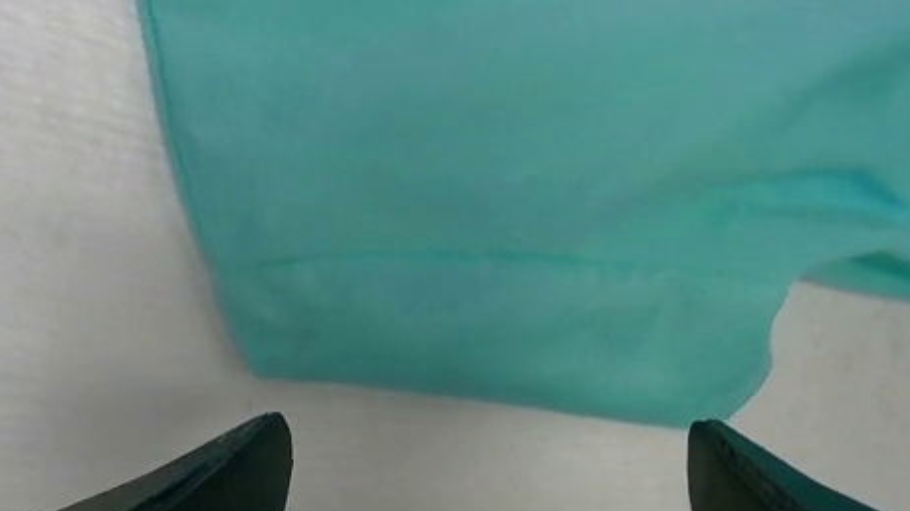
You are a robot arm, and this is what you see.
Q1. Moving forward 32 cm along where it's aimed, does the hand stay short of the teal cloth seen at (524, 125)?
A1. No.

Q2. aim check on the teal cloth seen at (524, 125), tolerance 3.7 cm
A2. Yes.

